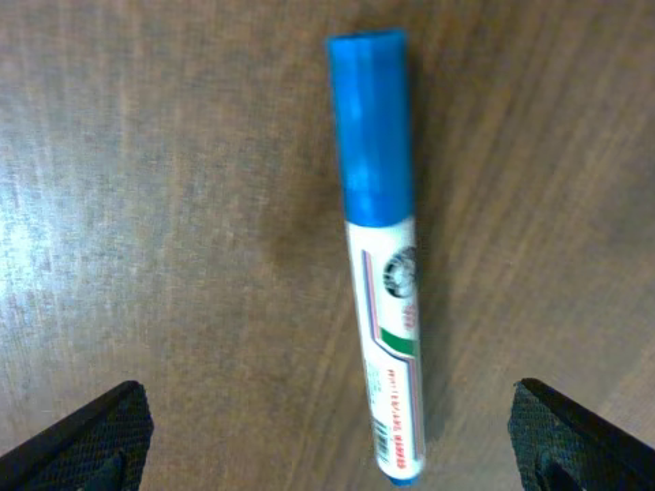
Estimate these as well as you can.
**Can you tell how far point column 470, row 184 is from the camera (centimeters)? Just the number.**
11.1

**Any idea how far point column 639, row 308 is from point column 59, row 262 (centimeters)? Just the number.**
17.0

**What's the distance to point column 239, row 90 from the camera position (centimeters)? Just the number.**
9.7

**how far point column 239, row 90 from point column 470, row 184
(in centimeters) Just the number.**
6.0

